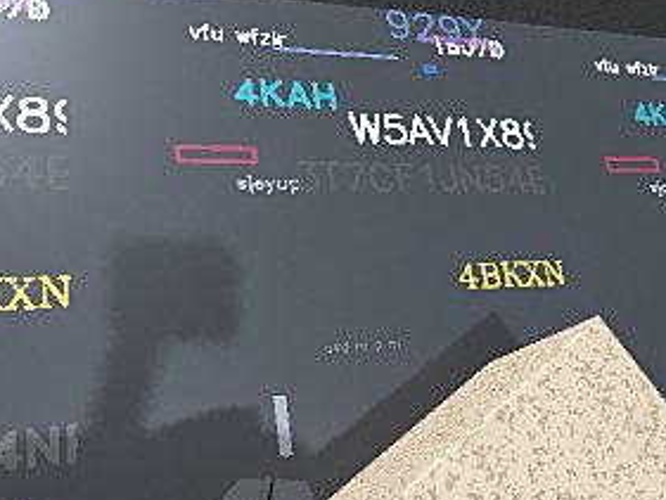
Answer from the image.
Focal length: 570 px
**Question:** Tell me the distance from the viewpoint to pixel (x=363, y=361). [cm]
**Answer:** Looking through the camera, pixel (x=363, y=361) is about 19.8 cm away.

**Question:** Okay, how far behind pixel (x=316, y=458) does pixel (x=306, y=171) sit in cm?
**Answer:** Pixel (x=306, y=171) sits deeper in the scene than pixel (x=316, y=458), by 4.4 cm.

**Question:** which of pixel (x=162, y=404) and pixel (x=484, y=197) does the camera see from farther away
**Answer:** Out of pixel (x=162, y=404) and pixel (x=484, y=197), the one further from the camera is pixel (x=484, y=197).

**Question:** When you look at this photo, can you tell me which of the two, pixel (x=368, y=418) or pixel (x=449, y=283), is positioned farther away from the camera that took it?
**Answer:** In terms of distance to the camera, between pixel (x=368, y=418) and pixel (x=449, y=283) the larger belongs to pixel (x=449, y=283).

